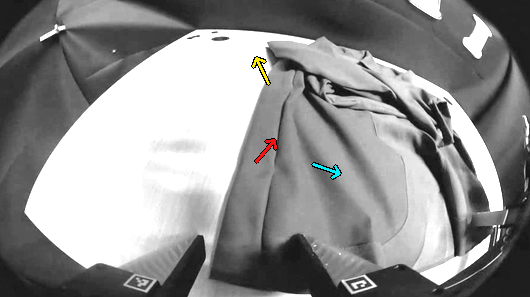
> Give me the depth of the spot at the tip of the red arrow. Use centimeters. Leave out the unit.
20.8
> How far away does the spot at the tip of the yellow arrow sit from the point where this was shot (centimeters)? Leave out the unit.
37.3
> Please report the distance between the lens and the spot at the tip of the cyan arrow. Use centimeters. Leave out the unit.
18.6
